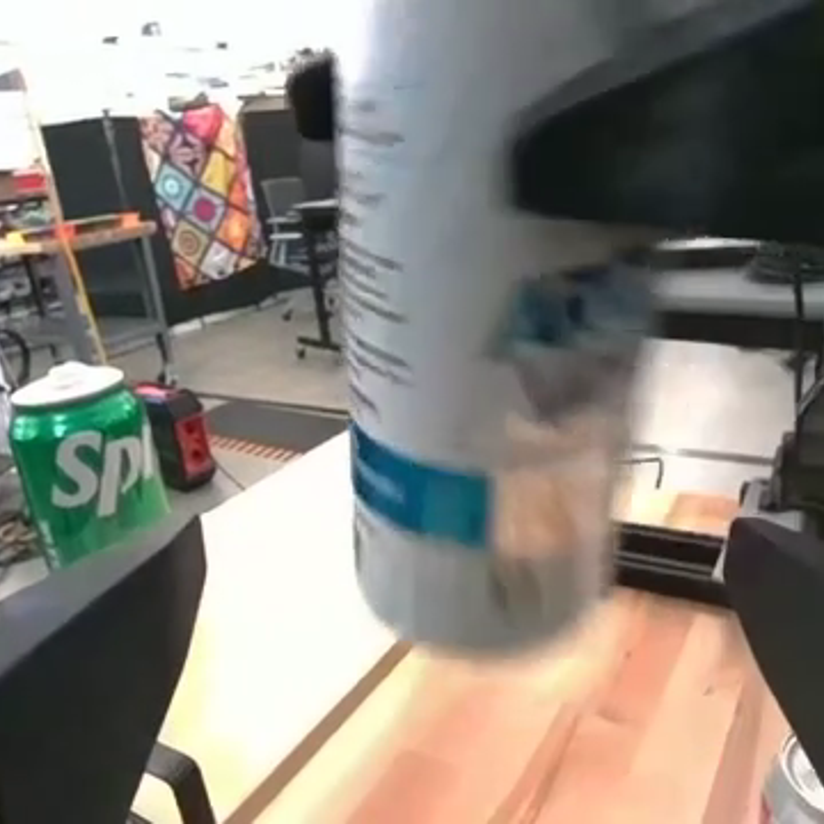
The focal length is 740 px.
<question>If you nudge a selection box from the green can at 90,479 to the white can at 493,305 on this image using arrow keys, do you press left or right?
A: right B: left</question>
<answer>A: right</answer>
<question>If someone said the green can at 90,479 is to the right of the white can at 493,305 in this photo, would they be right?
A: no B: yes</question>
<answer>A: no</answer>
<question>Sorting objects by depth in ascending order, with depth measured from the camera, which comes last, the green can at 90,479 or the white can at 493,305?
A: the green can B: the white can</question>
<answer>A: the green can</answer>
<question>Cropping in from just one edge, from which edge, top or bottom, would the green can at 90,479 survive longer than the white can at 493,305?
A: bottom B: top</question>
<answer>B: top</answer>
